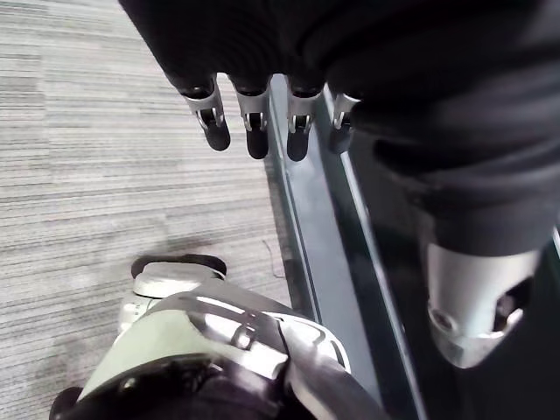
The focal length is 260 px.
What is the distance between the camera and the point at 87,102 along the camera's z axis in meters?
0.596

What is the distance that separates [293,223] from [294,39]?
0.510m

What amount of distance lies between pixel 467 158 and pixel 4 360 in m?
0.704

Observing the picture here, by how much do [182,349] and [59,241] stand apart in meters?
0.530

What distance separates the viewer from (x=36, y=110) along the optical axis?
55.4 cm

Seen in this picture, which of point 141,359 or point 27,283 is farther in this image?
point 27,283

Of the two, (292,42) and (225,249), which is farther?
(225,249)

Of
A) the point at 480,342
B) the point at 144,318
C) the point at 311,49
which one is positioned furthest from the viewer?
the point at 144,318

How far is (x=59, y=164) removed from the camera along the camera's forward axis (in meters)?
0.549

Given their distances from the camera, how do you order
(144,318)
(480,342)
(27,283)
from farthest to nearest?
(27,283)
(144,318)
(480,342)

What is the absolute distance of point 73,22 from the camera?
2.046 ft

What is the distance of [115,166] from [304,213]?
426 millimetres

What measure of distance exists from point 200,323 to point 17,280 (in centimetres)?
53.0

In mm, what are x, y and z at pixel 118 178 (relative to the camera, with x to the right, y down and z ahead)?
(-370, -88, 584)

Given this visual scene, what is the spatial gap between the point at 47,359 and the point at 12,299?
0.124m

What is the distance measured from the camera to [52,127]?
559mm

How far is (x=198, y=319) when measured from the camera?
18.2 cm

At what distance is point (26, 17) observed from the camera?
586 millimetres

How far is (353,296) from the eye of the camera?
0.577 meters

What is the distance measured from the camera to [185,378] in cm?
13.9

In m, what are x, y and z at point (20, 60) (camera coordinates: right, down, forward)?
(-0.577, -0.340, 0.563)

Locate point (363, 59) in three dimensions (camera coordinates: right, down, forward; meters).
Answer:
(0.016, -0.034, 0.058)
